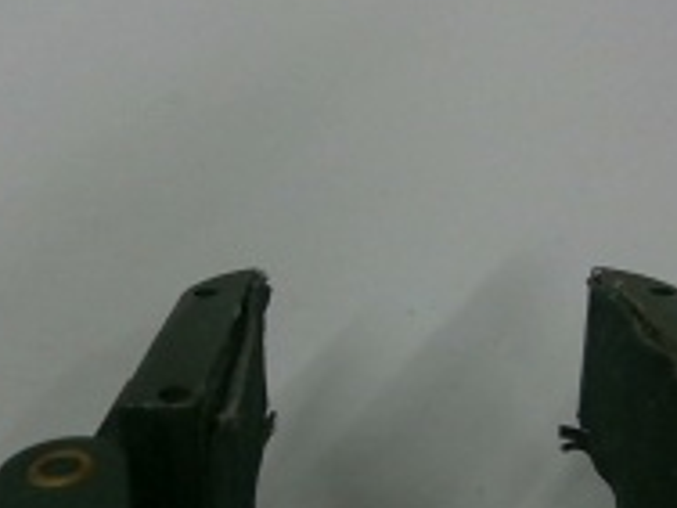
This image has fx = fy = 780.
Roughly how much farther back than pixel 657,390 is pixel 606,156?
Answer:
0.058 meters
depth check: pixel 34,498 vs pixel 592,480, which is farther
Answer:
pixel 592,480
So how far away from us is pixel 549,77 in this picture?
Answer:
0.144 meters
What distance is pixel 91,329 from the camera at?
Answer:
0.126 meters
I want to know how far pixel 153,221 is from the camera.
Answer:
0.134 meters
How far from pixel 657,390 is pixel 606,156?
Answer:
0.067 meters
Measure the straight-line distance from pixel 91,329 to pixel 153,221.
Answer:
0.021 meters
